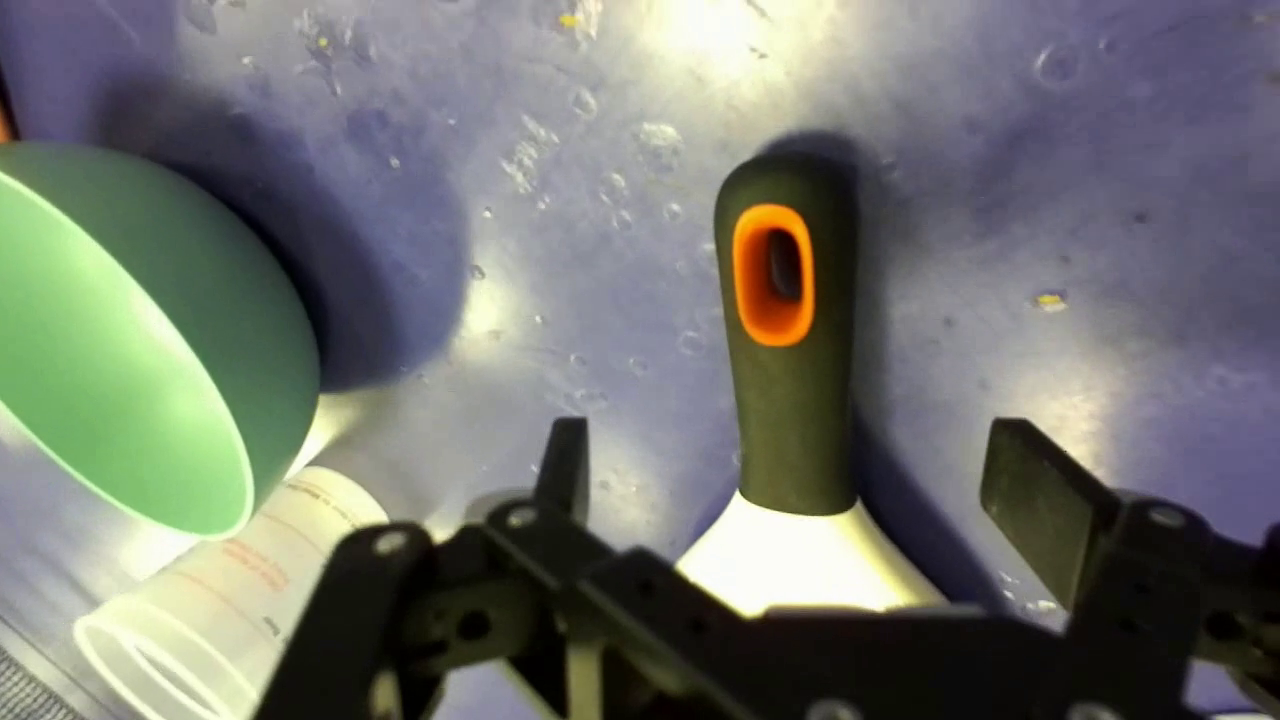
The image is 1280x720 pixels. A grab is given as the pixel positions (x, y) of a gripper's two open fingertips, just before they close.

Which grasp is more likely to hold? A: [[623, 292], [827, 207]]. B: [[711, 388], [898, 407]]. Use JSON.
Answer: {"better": "B", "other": "finger_hits_object"}

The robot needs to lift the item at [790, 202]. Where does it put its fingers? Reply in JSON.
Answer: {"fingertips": [[714, 384], [896, 396]]}

